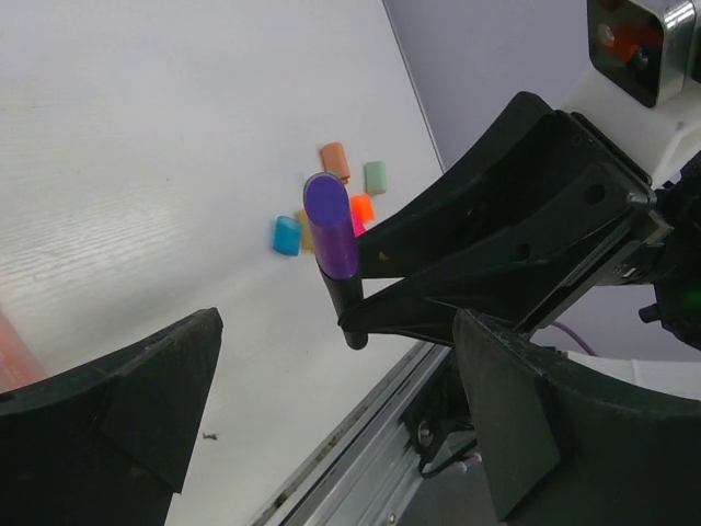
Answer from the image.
Checking the point at (412, 185) against the point at (658, 162), the farther from the camera turns out to be the point at (412, 185).
In camera coordinates, the point at (170, 214) has a depth of 31cm.
The distance between the lens and the point at (106, 135) is 29cm.
Measured from the camera, the point at (331, 403) is 40cm away.
From the camera's viewpoint, the closer of the point at (23, 52) and the point at (624, 233) is the point at (624, 233).
The point at (23, 52) lies at a distance from the point at (170, 214) of about 13cm.
